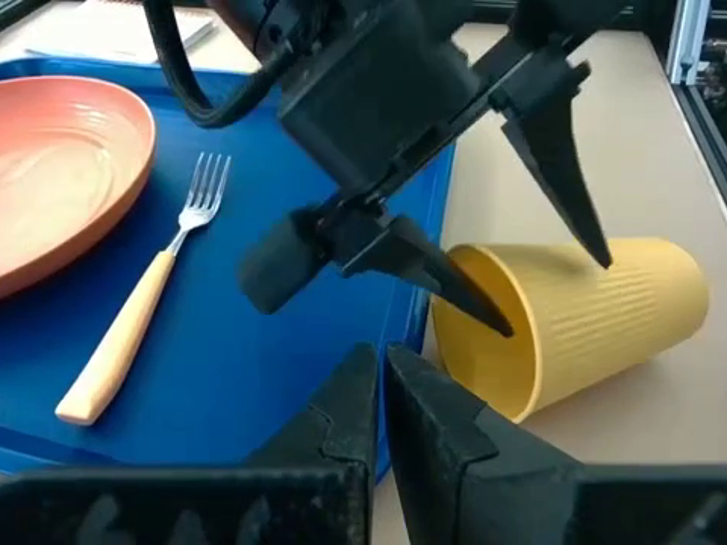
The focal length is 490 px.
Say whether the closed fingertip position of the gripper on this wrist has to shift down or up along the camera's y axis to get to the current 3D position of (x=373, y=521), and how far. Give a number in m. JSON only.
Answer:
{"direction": "down", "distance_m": 0.087}

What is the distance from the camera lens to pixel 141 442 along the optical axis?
8.93 inches

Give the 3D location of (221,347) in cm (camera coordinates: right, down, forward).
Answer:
(-7.8, 4.1, 26.5)

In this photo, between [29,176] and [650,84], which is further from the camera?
[650,84]

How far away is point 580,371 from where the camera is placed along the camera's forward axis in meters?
0.209

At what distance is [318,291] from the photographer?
0.293 metres

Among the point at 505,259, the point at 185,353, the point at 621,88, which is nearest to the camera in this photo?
the point at 505,259

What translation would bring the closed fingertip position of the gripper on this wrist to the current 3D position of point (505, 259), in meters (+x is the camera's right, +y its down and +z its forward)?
(0.055, -0.026, 0.099)

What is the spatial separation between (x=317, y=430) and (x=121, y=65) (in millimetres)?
515

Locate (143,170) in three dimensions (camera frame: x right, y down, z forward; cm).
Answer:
(-14.8, -6.9, 32.0)

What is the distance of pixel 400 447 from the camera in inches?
3.33

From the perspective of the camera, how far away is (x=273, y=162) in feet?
1.260

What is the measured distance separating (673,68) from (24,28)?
2.408 feet

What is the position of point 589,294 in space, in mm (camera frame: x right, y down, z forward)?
(94, 9, 209)

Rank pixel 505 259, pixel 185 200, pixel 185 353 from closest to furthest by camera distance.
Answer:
pixel 505 259, pixel 185 353, pixel 185 200

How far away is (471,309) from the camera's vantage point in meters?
0.212

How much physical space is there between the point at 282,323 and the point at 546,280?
143mm

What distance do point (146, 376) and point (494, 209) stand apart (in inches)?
9.81

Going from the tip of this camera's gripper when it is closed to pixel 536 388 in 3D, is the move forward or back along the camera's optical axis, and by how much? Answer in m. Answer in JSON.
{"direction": "forward", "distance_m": 0.090}

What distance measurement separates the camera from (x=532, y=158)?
0.177 metres

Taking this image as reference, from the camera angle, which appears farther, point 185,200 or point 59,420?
point 185,200

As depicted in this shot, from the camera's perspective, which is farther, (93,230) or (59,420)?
(93,230)

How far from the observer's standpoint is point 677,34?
0.481 m

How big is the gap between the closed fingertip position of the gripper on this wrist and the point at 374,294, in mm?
182

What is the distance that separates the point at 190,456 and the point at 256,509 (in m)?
0.214

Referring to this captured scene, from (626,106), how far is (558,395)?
0.339 meters

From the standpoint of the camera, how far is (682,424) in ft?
0.796
